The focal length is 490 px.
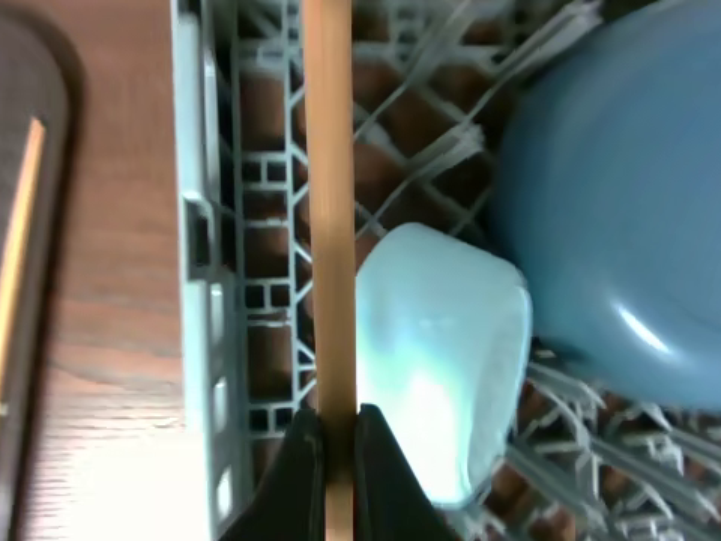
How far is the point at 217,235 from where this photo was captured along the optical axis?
0.20m

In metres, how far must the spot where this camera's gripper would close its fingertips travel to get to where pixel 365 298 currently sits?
0.10

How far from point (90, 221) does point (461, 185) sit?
20.9 cm

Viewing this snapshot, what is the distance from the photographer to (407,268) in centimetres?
19.6

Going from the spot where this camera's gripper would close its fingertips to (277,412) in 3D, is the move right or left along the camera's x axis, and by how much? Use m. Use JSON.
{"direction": "left", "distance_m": 0.042}

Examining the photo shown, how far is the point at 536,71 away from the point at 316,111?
0.695 ft

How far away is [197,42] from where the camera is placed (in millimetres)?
175

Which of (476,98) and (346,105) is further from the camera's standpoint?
(476,98)

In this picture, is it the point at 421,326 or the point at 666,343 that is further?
the point at 666,343

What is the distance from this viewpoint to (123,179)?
265mm

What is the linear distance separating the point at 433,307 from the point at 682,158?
4.67 inches

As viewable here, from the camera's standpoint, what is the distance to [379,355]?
0.624 feet

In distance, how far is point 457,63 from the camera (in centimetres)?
27.9

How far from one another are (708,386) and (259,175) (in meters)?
0.23

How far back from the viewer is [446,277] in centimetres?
19.2

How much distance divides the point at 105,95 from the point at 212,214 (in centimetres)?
13.7

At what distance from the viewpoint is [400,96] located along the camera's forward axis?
277mm

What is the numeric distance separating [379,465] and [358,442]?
11 mm

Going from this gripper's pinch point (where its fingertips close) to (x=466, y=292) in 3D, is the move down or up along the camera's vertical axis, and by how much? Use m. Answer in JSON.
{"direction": "up", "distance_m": 0.026}

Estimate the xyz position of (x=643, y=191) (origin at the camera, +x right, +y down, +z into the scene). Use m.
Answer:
(0.115, -0.032, 0.201)

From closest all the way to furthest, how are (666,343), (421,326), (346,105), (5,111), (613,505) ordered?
(346,105) < (421,326) < (666,343) < (5,111) < (613,505)

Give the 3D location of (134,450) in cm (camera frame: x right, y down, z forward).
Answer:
(-12.7, 10.1, 26.8)

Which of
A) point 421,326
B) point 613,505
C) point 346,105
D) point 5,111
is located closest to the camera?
point 346,105

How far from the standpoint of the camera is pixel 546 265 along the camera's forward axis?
0.22 meters

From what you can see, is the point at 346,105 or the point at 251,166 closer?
the point at 346,105

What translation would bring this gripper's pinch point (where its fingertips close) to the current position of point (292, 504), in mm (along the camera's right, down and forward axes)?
(-6, -3, -29)

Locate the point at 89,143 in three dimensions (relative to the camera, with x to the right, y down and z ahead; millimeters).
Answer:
(-150, -70, 262)
